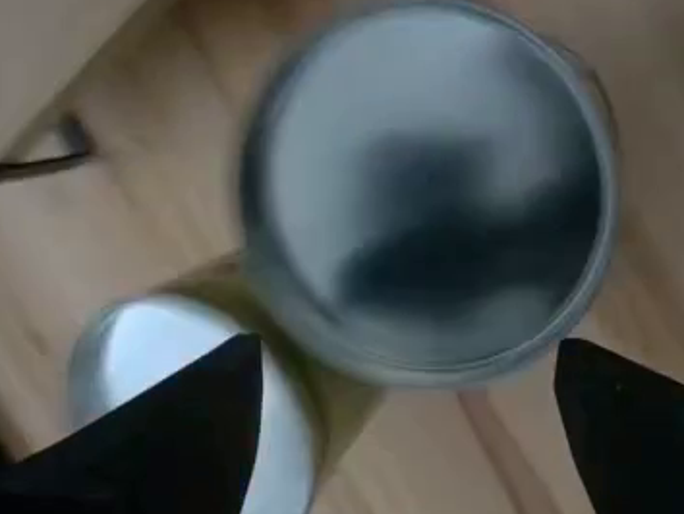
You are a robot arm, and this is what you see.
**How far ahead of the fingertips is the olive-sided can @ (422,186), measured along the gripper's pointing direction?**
About 7 mm.

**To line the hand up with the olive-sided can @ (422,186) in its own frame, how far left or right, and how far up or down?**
Left 1 mm, up 31 mm.

